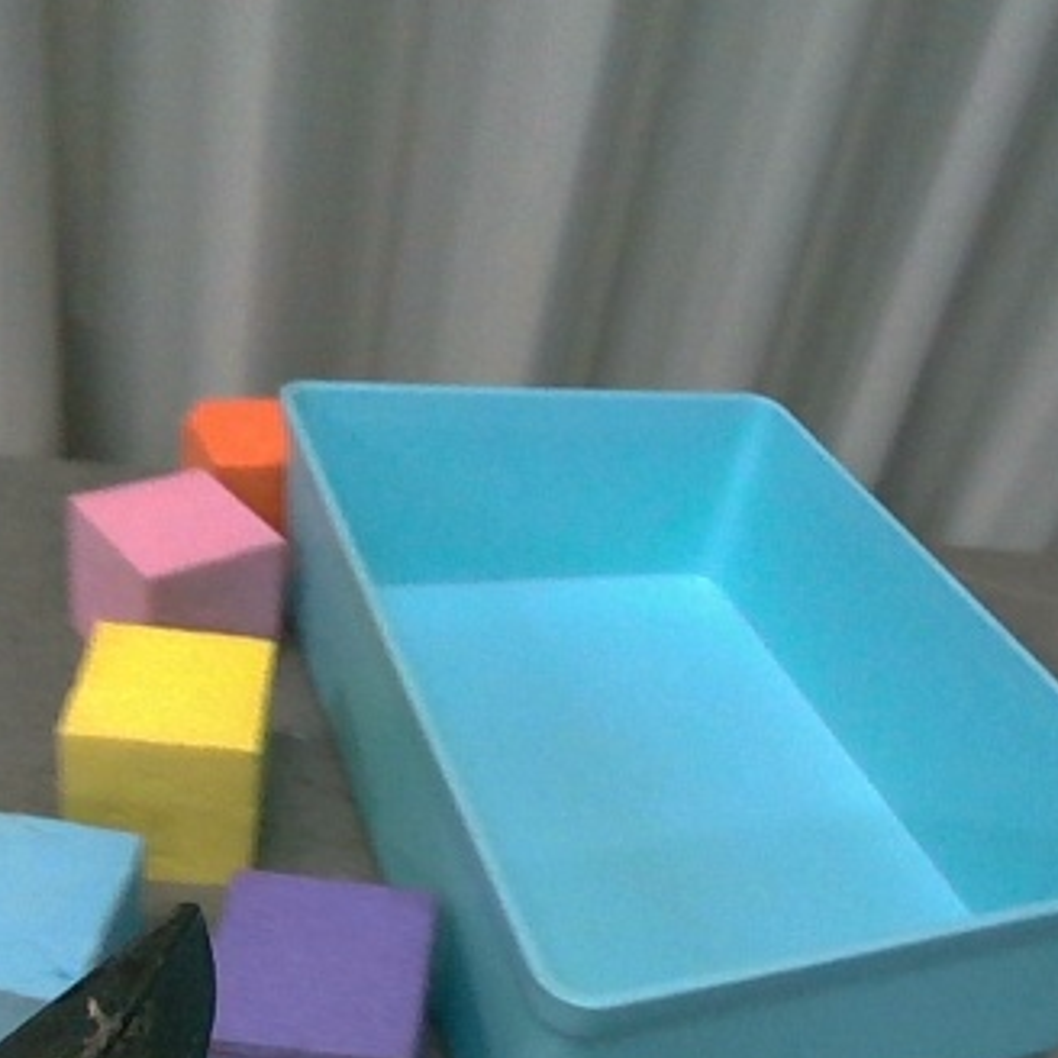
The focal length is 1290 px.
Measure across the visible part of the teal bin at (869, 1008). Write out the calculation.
True span ≈ 24.8 cm
Opposite edges: (360, 806), (1000, 627)
Span in pixels = √((1000 − 360)² + (806 − 627)²) = 665 px
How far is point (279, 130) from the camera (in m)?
0.577
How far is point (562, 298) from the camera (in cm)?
66.4
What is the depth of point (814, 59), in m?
0.603
